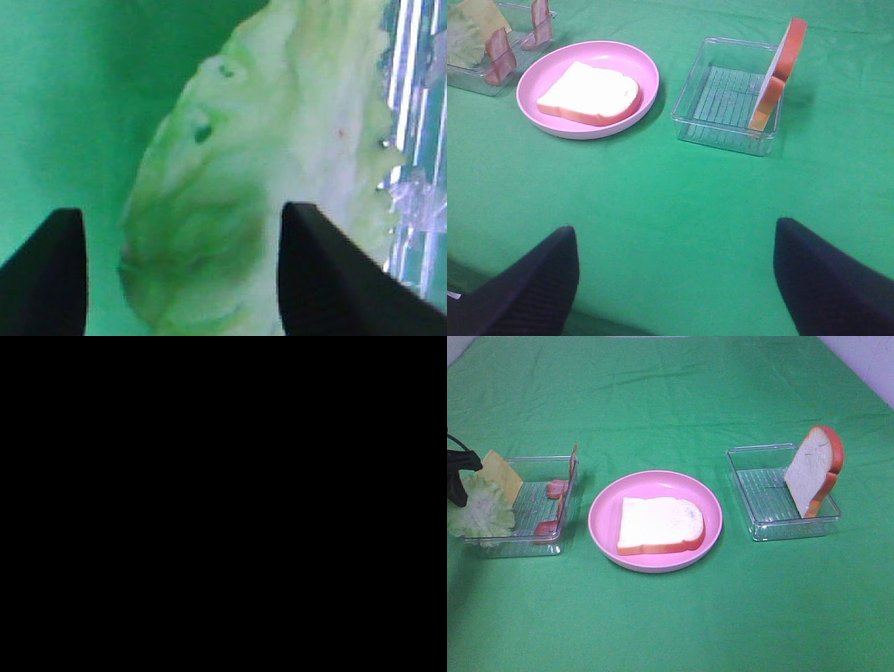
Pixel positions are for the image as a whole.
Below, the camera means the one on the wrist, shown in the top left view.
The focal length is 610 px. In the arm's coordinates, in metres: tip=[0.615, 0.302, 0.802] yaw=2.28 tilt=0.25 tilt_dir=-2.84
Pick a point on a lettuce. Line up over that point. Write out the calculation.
Lettuce: at (281, 140)
Spot straight below the gripper: (177, 249)
Offset right in the picture ~ 0.022 m
Offset up in the picture ~ 0.021 m
Picture right, in the arm's axes = (cos(yaw), sin(yaw)) = (cos(2.28), sin(2.28)) = (-0.651, 0.759)
Picture up, in the arm's axes = (-sin(yaw), cos(yaw)) = (-0.759, -0.651)
Move = offset right * picture right + offset up * picture up = 0.022 * (-0.651, 0.759) + 0.021 * (-0.759, -0.651) = (-0.030, 0.003) m
Goal = tip + move = (0.615, 0.302) + (-0.030, 0.003) = (0.585, 0.305) m
Length of the move = sqrt((-0.030)**2 + 0.003**2) = 0.030 m
Lined up to begin with (within 0.02 m)? 0.030 >= 0.02, so no
